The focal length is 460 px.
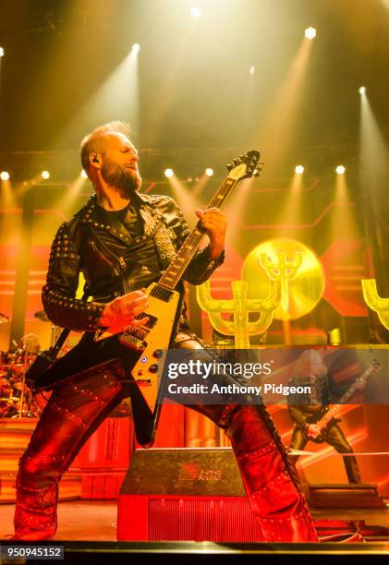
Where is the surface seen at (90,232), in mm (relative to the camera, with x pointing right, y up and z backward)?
(-590, 284, -2576)

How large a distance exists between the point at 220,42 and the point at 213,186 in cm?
295

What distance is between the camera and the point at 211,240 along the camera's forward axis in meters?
2.59

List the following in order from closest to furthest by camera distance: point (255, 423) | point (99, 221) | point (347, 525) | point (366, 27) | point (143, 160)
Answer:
point (255, 423)
point (99, 221)
point (347, 525)
point (366, 27)
point (143, 160)

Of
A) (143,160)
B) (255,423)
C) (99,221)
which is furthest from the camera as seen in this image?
(143,160)

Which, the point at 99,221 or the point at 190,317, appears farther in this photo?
the point at 190,317

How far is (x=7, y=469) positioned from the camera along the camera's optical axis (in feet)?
17.4

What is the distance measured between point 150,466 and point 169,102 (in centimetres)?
574

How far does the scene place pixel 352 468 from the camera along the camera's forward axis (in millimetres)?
5750

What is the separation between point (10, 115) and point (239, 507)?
6.61m

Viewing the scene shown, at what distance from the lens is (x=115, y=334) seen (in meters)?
2.39

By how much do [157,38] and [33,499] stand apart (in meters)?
5.91

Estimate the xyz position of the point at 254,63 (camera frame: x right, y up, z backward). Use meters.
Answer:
(0.85, 3.11, -6.45)

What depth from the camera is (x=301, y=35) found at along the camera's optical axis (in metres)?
6.02

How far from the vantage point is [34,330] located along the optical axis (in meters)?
8.49

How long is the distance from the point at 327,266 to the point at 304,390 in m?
3.25

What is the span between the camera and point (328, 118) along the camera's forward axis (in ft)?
23.9

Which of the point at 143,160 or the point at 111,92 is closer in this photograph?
the point at 111,92

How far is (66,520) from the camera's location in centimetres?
381

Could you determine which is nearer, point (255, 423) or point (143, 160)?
point (255, 423)

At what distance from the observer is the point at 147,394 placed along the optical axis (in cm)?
235

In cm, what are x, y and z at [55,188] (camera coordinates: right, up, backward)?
(-281, 190, -925)

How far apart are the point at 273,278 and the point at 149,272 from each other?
186 inches
